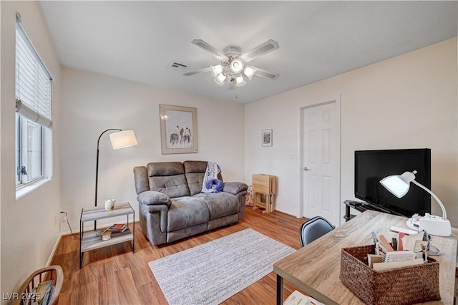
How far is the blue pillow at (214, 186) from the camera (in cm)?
336.1
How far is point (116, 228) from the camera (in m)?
2.41
